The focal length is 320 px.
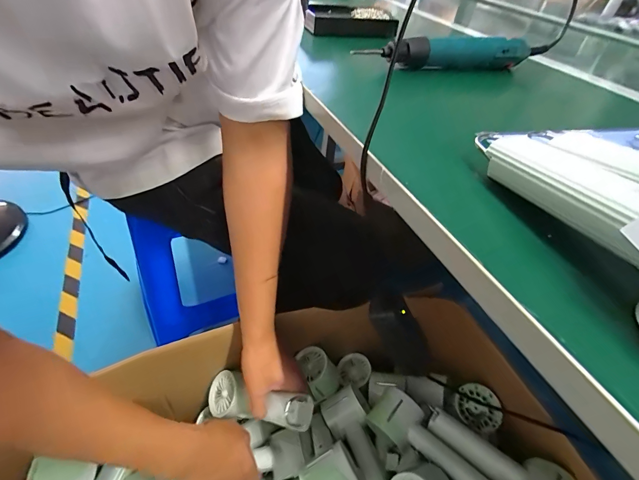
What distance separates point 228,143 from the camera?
356 mm

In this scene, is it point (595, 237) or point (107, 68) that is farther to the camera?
point (107, 68)

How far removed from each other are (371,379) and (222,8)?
1.760 ft

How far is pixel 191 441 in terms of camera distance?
357 mm

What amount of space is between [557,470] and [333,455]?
0.887ft

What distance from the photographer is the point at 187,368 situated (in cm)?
48.9

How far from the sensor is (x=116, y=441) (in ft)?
1.017

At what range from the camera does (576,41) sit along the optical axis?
1315 millimetres

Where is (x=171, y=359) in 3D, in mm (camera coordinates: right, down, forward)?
(-216, 174, 472)

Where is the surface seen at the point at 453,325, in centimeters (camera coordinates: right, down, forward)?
(21.3, 13.5, 51.6)

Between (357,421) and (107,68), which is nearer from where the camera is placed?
(107,68)

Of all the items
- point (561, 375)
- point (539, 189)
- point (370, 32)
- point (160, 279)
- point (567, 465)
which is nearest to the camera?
point (561, 375)

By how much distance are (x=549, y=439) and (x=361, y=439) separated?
0.235 m

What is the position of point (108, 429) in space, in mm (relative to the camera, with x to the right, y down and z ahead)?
(-200, 180, 308)

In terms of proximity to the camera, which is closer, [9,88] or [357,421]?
[9,88]

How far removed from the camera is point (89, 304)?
92.9 centimetres

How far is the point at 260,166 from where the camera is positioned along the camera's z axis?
0.353m

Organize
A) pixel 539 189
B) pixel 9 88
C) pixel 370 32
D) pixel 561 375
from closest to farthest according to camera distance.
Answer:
pixel 561 375 → pixel 539 189 → pixel 9 88 → pixel 370 32

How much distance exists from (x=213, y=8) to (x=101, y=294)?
0.966 meters

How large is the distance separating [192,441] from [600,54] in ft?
5.709

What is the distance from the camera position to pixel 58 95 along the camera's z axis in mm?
241

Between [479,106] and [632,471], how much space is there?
0.415 meters

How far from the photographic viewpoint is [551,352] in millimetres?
141
